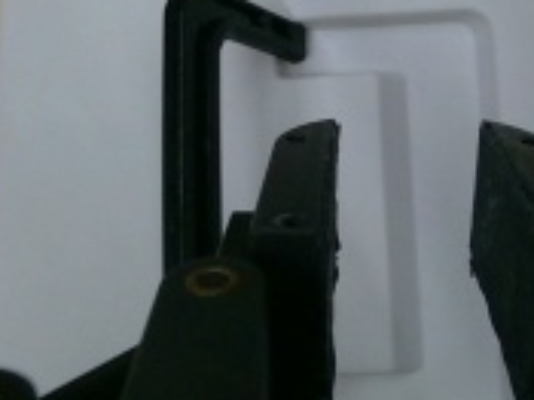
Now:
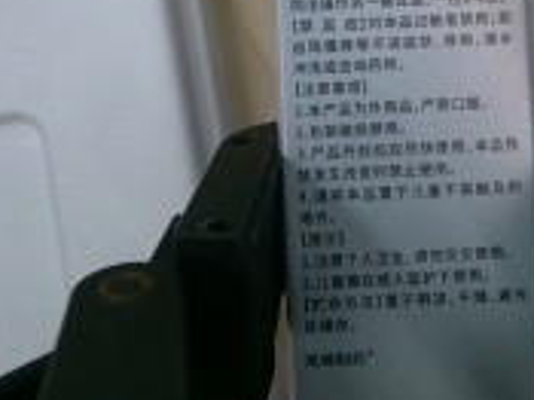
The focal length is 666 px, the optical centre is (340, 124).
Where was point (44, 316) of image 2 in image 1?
[464, 185]
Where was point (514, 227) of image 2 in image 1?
out of view
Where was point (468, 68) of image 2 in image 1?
out of view
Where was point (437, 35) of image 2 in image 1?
out of view
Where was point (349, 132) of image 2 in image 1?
out of view
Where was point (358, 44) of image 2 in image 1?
out of view
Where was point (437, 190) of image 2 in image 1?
out of view
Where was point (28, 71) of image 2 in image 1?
out of view
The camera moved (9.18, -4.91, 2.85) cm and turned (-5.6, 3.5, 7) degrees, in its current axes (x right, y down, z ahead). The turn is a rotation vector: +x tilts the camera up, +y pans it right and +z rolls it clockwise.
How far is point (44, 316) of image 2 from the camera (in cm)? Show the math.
Match in image 1: (464, 185)
Lens distortion: small
With the camera's turn undone = (464, 185) rotated by (5.6, -3.5, -7) degrees = (425, 107)
Disparity in x = 425 - 44 = 381 px
Pixels from centre = 425 - 340 = 85 px
Depth = (focal length * move right - pixels from centre * move ahead) / disparity = (666 * 9.18 - 85 * 2.85) / 381 = (6113.88 - 242.25) / 381 = 5871.63 / 381 = 15.4 cm
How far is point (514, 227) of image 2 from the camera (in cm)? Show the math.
Match in image 1: out of view, so can't triangulate
Depth by eye ≈ 7.4 cm
